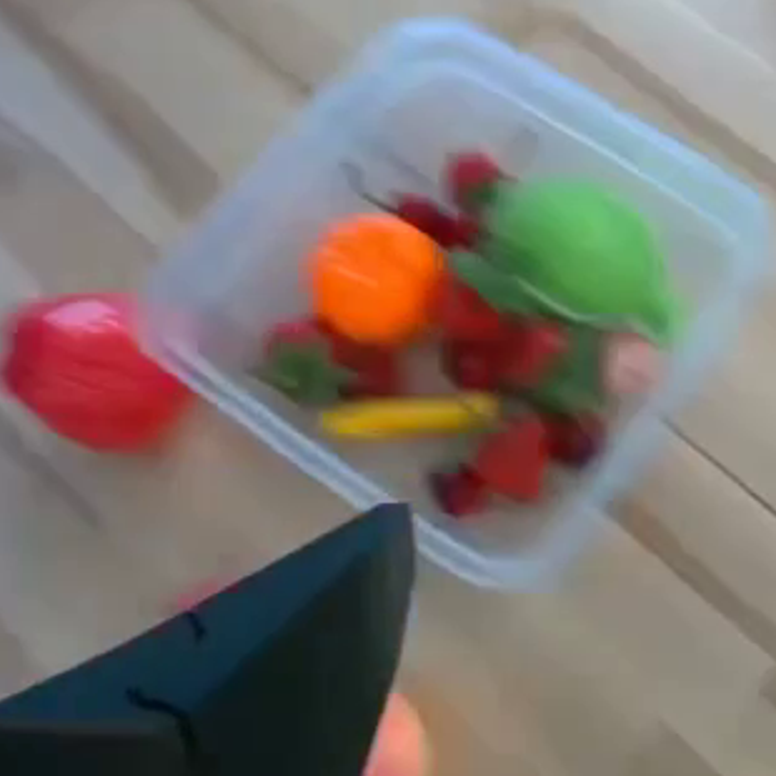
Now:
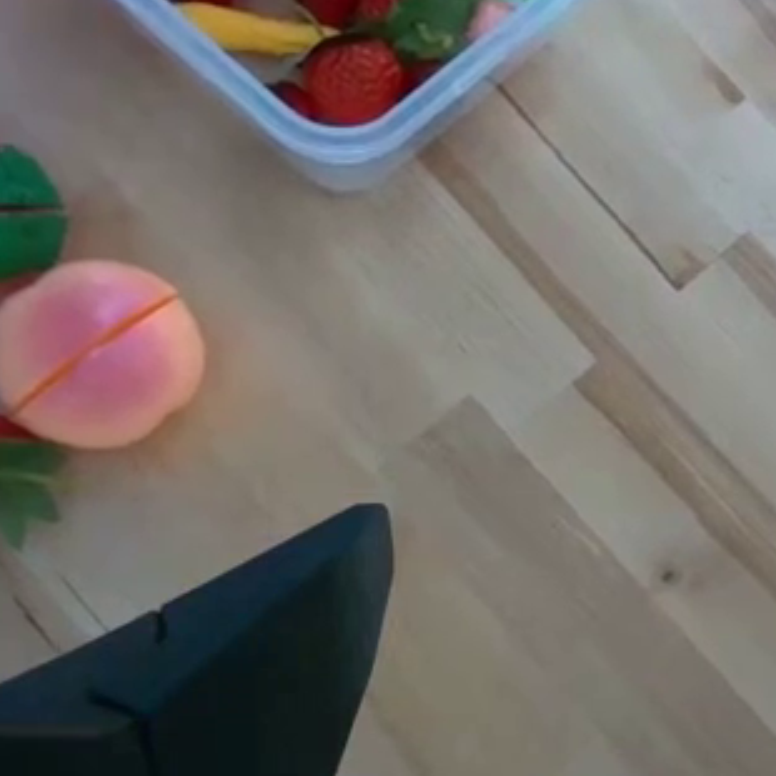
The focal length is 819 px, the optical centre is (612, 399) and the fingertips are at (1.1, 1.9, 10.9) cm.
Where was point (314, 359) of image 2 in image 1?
[520, 716]
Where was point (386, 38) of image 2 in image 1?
[534, 401]
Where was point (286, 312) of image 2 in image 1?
[492, 679]
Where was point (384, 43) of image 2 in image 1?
[533, 412]
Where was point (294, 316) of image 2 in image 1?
[498, 681]
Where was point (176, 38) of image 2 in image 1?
[361, 502]
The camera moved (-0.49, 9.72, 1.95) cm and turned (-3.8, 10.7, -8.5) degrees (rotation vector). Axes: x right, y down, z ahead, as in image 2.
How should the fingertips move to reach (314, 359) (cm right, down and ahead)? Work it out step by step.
In image 1: (520, 716)
Lens distortion: small
With the camera's turn undone = (520, 716) rotated by (3.8, -10.7, 8.5) degrees = (321, 639)
Shift in y = 639 − 359 = 280 px
Pixels from centre = 639 − 399 = 240 px
Depth = (focal length × move down − pixels from centre × move ahead) ÷ shift = (819 × 9.72 − 240 × 1.95) ÷ 280 = (7960.68 − 468) ÷ 280 = 7492.68 ÷ 280 = 26.8 cm
Right of the camera = (x − centre x) × depth ÷ focal length = (314 − 612) × 26.8 ÷ 819 = -9.8 cm
Down from the camera = (y − centre y) × depth ÷ focal length = (359 − 399) × 26.8 ÷ 819 = -1.3 cm
From the fingertips = (right, down, depth) − fingertips = (-9.8, -1.3, 26.8) − (1.1, 1.9, 10.9) = (-10.9, -3.2, 15.9) cm
Between the fingers? no
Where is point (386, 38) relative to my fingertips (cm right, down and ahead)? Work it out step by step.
In image 1: (534, 401)
Lens distortion: small
With the camera's turn undone = (534, 401) rotated by (3.8, -10.7, 8.5) degrees = (380, 322)
Shift in y = 322 − 38 = 284 px
Pixels from centre = 322 − 399 = -77 px
Depth = (focal length × move down − pixels from centre × move ahead) ÷ shift = (819 × 9.72 − (-77) × 1.95) ÷ 284 = (7960.68 − (-150.15)) ÷ 284 = 8110.83 ÷ 284 = 28.6 cm
Right of the camera = (x − centre x) × depth ÷ focal length = (386 − 612) × 28.6 ÷ 819 = -7.9 cm
Down from the camera = (y − centre y) × depth ÷ focal length = (38 − 399) × 28.6 ÷ 819 = -12.6 cm
From the fingertips = (right, down, depth) − fingertips = (-7.9, -12.6, 28.6) − (1.1, 1.9, 10.9) = (-9.0, -14.5, 17.7) cm
Between the fingers? no
